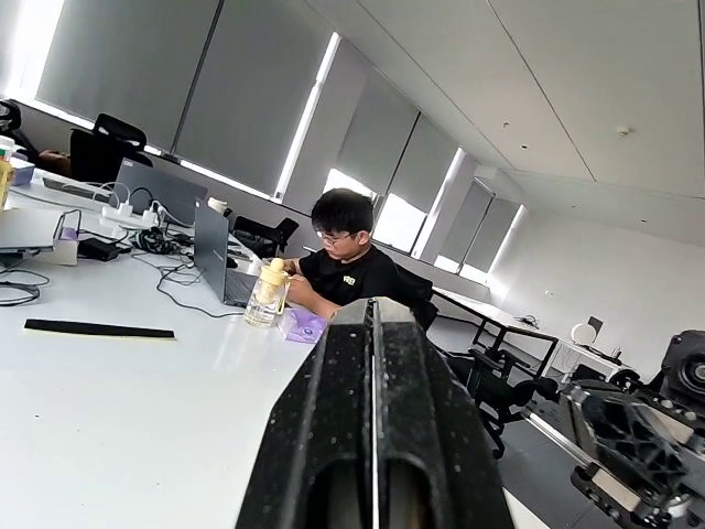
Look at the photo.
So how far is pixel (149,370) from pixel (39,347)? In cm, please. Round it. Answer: 15cm.
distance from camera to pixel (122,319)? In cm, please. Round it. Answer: 66cm.
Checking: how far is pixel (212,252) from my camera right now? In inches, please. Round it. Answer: 38in.
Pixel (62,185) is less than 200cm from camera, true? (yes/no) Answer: Yes.
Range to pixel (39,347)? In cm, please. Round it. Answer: 49cm.
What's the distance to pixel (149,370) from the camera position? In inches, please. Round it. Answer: 22in.
